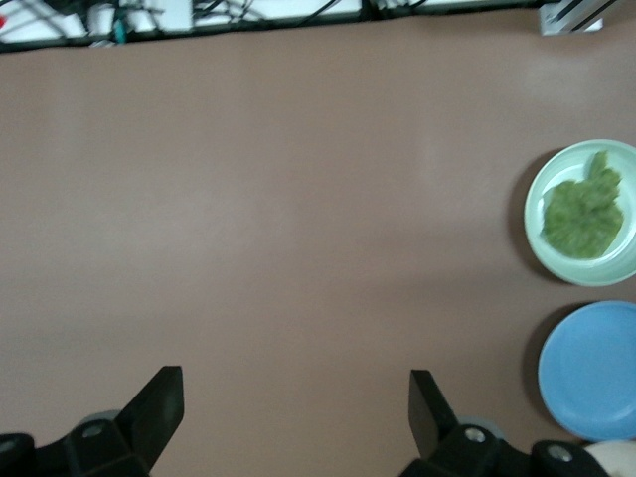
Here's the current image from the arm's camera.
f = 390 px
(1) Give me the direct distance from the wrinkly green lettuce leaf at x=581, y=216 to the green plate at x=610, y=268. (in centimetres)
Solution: about 8.4 centimetres
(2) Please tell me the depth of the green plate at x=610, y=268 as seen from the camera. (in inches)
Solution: about 21.0 inches
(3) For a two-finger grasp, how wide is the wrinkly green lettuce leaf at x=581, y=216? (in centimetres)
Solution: about 11.9 centimetres
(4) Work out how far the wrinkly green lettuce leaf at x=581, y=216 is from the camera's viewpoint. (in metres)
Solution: about 0.534 metres
